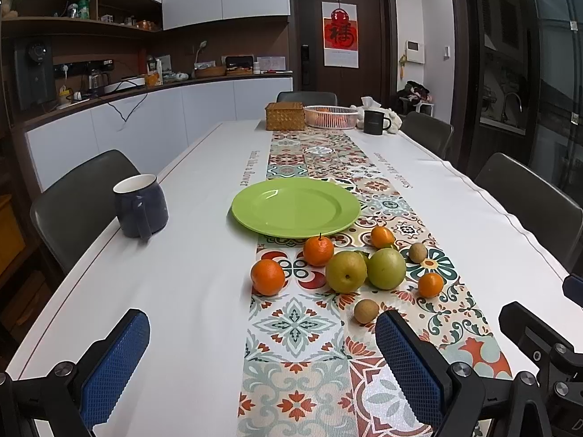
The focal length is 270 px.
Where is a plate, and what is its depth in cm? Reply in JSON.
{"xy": [301, 207], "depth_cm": 48.9}
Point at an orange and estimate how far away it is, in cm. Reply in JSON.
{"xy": [266, 273], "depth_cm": 30.1}
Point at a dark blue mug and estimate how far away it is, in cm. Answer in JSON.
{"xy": [140, 203], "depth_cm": 39.1}
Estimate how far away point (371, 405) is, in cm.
19.3
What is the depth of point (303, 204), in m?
0.503
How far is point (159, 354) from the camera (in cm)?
25.1
